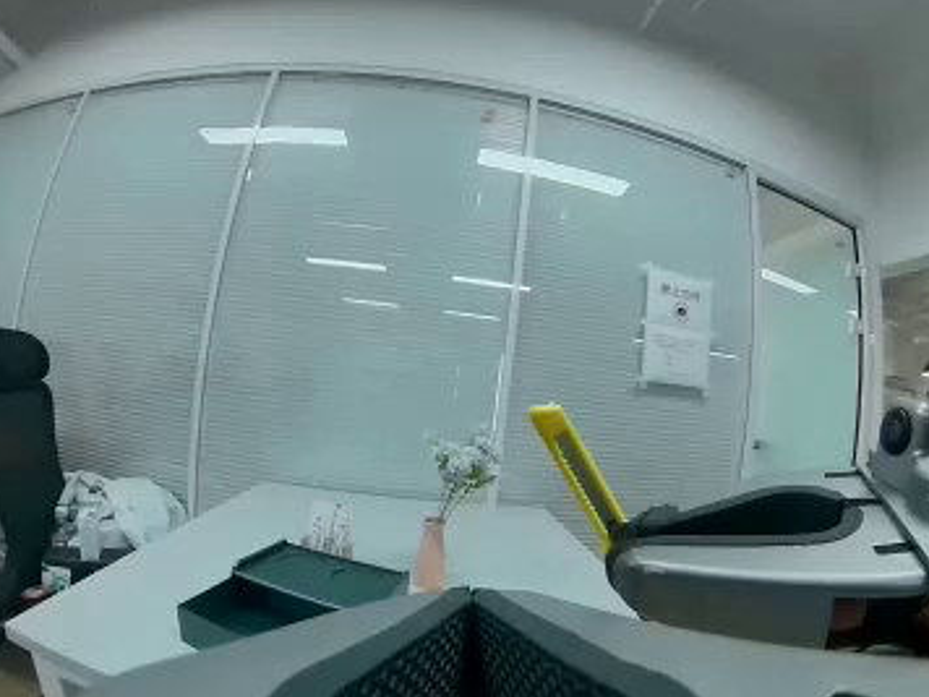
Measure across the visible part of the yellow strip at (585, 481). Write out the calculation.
Real span ≈ 5.5 cm
Edge pixels: (545, 406), (611, 528)
Apparent span = sqrt((611 - 545)^2 + (528 - 406)^2) = 139 px
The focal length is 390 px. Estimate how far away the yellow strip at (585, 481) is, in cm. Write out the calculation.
Depth = focal length * real span / apparent span = 390 * 5.5 / 139 = 15.4 cm
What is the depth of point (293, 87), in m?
1.324
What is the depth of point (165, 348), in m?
1.249
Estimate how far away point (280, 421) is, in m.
1.302
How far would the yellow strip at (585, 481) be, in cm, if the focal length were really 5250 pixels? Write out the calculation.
Depth = focal length * real span / apparent span = 5250 * 5.5 / 139 = 207.7 cm
